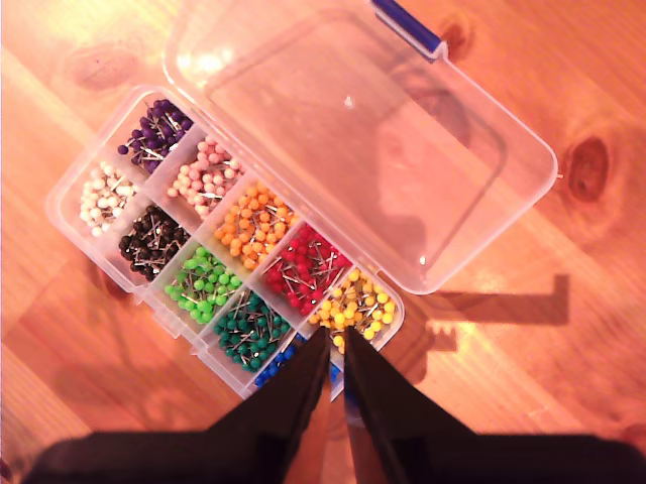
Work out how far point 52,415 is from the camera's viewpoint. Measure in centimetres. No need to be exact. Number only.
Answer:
19
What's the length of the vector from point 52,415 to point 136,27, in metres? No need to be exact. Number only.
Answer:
0.16
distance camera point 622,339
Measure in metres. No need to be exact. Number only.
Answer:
0.17
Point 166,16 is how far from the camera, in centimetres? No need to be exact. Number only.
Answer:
18
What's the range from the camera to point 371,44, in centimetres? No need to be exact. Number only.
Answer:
17
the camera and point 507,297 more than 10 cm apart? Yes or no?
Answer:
yes
